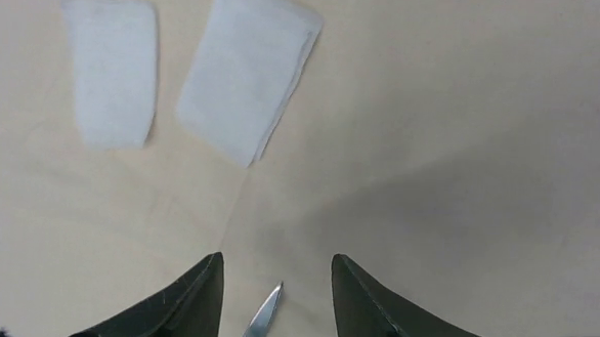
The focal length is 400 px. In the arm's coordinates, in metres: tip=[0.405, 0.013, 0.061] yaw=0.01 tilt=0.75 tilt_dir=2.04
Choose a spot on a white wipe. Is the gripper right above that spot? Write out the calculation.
White wipe: pixel (112, 31)
Going straight down, the gripper lands at: (312, 236)
Gap right in the image ≈ -0.104 m
Gap up in the image ≈ 0.096 m
Image right, in the arm's axes = (cos(yaw), sin(yaw)) = (cos(0.01), sin(0.01)) = (1.000, 0.010)
Image up, in the arm's axes = (-sin(yaw), cos(yaw)) = (-0.010, 1.000)
Move = gap right × image right + gap up × image up = -0.104 × (1.000, 0.010) + 0.096 × (-0.010, 1.000) = (-0.105, 0.095) m
Goal = tip + move = (0.405, 0.013) + (-0.105, 0.095) = (0.300, 0.108) m
Distance to move = √((-0.105)² + 0.095²) = 0.142 m
Lined up (within 0.02 m)? 0.142 ≥ 0.02, so no
